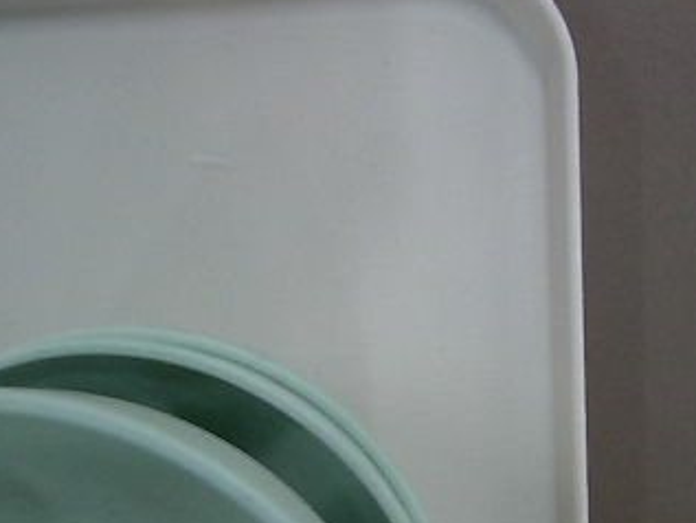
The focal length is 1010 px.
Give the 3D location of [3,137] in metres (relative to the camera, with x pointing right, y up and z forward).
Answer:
(-0.088, 0.032, 0.261)

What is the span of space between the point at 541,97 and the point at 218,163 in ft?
0.268

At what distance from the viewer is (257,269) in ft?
0.849

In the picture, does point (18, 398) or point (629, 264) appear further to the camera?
point (629, 264)

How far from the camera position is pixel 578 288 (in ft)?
0.829

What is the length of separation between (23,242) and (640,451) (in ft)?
0.549

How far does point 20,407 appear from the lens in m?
0.189

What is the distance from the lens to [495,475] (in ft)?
0.850

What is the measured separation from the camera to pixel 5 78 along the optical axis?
259 mm

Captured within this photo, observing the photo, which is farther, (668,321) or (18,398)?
(668,321)

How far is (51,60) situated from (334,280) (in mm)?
91

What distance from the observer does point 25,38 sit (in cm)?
25.8

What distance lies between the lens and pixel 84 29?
10.09 inches

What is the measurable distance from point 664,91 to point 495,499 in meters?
0.110

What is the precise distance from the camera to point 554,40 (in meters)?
0.245

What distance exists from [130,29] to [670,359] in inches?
6.23

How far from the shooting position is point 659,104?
0.248 metres

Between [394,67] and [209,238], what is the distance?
6.3 centimetres

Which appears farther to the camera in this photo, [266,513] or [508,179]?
[508,179]

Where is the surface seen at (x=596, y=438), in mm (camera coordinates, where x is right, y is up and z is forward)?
(63, -45, 258)

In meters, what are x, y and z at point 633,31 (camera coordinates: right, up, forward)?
(0.069, 0.055, 0.247)
